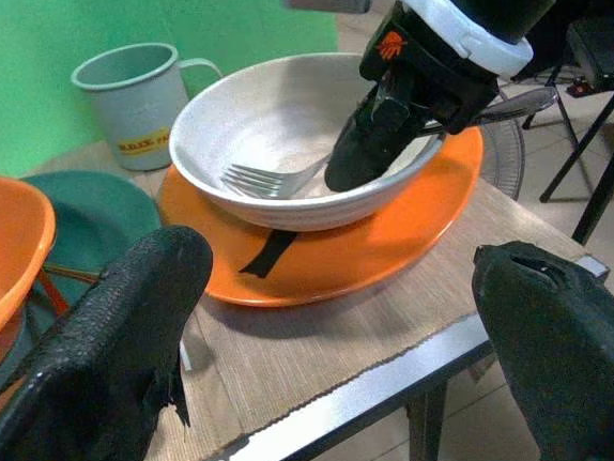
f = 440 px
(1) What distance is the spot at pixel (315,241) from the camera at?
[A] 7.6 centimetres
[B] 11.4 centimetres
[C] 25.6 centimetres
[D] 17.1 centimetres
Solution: C
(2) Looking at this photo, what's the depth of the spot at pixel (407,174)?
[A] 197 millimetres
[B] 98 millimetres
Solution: A
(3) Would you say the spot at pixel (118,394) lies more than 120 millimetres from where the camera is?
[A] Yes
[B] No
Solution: B
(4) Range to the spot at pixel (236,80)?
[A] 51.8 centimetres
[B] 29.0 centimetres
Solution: B
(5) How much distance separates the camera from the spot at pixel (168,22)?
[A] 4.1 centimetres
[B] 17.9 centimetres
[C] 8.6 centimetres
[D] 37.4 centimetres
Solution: D
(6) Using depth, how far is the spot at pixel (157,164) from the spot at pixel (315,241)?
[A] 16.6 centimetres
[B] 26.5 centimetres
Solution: A
